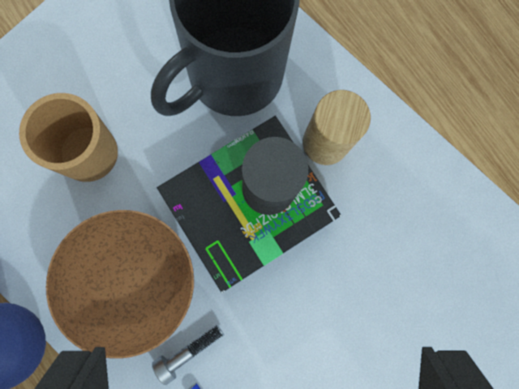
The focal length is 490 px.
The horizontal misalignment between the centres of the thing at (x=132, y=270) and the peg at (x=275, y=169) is 11.8cm.
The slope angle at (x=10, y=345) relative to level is 37°.
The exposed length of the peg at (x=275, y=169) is 6.7cm.
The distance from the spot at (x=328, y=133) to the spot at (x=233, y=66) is 7.5cm.
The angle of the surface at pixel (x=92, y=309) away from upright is 40°.
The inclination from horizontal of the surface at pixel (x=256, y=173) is 0°.
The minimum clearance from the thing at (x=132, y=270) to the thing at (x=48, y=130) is 3.2cm.
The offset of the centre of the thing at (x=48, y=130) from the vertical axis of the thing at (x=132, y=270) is 10.5cm.
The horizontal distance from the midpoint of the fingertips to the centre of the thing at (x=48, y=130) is 17.0cm.
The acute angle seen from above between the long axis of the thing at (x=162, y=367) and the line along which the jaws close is 35°.
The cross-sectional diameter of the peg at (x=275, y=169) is 3.8cm.
